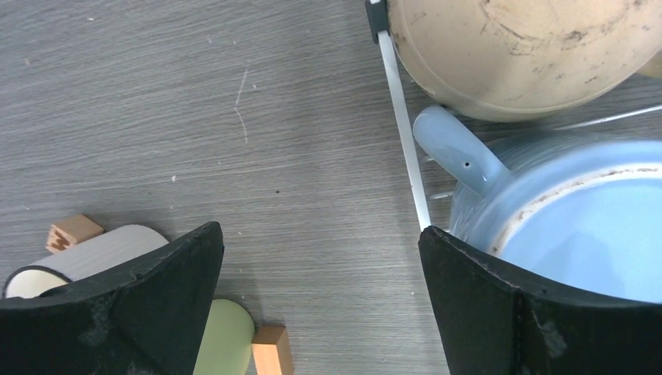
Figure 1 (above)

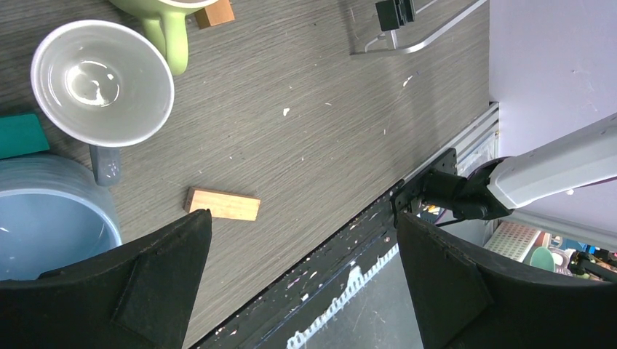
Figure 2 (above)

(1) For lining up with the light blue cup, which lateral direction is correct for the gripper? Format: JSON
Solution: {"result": "left"}
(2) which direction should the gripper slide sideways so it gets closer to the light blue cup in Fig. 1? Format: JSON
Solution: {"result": "right"}
